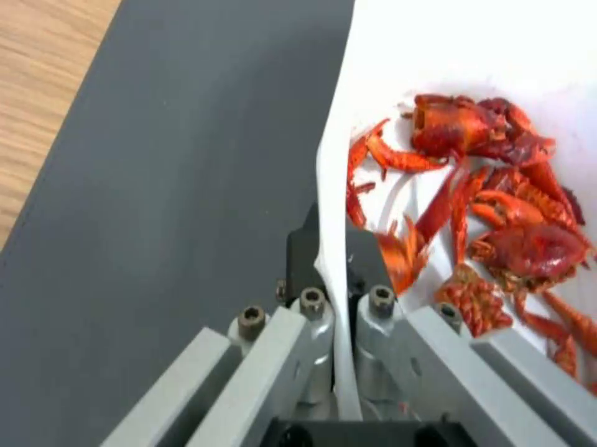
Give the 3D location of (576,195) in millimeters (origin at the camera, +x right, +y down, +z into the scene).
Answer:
(184, -15, 198)

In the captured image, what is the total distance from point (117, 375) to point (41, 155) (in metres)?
0.106

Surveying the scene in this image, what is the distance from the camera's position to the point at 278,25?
238mm

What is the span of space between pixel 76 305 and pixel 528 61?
0.290 meters

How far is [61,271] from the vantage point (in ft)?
0.517

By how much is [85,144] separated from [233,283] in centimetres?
10.9

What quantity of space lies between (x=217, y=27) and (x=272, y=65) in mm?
47

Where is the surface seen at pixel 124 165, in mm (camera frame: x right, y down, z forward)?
(-103, -27, 181)

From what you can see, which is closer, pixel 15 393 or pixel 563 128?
pixel 15 393

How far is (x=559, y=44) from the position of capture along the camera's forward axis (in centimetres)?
18.7

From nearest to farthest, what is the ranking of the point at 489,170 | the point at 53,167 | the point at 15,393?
the point at 15,393 < the point at 53,167 < the point at 489,170

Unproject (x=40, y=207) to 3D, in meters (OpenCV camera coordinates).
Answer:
(-0.141, -0.007, 0.165)

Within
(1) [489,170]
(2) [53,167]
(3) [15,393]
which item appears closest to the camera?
(3) [15,393]

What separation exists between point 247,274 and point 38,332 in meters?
0.104

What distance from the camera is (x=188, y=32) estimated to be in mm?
218

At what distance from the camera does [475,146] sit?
201 mm

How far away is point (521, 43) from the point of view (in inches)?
7.55

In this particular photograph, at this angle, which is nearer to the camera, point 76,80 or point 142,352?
point 142,352

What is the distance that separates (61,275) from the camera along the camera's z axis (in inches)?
6.19

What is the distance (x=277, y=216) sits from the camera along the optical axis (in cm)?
19.1

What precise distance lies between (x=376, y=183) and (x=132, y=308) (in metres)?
0.155

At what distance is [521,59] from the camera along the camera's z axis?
0.646 ft

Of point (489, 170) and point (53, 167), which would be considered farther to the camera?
point (489, 170)
